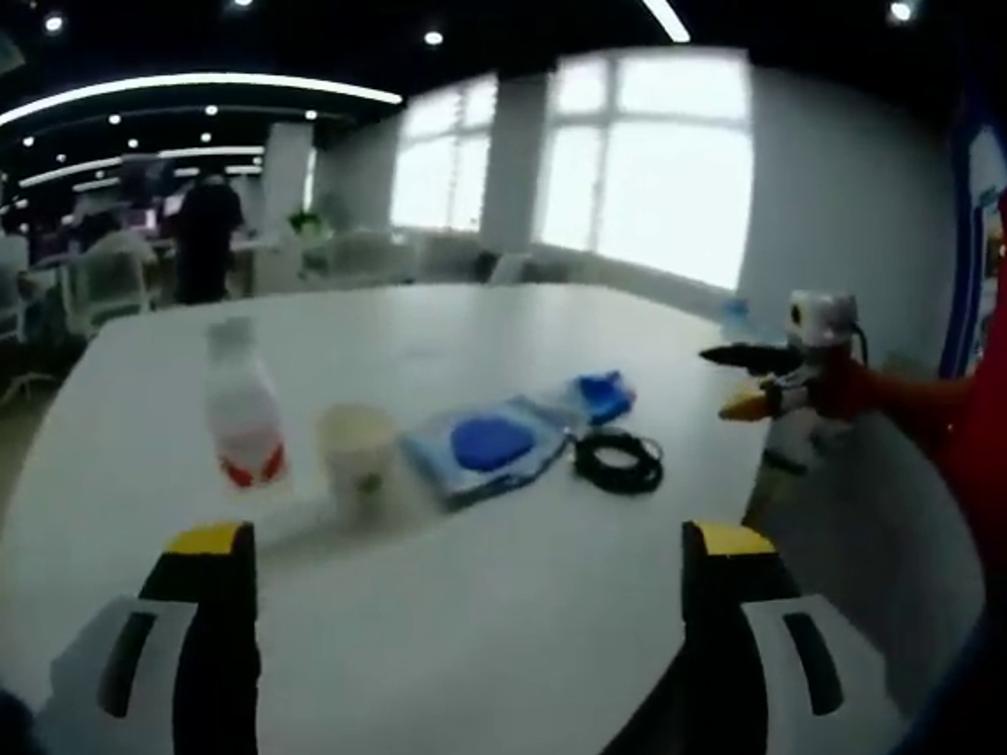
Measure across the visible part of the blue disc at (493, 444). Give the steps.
Physical size: about 9.5 cm
Endpoints: (451, 444), (534, 444)
Size in pixels = 534 - 451 = 83 px
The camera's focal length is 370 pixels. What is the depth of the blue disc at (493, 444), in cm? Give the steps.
Distance from the camera = focal length * physical size / size in pixels = 370 * 9.5 / 83 = 42.3 cm
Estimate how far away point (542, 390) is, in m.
0.584
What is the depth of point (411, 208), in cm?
424.0
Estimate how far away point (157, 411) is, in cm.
36.6
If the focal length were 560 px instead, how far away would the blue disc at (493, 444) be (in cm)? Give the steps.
Distance from the camera = focal length * physical size / size in pixels = 560 * 9.5 / 83 = 64.1 cm
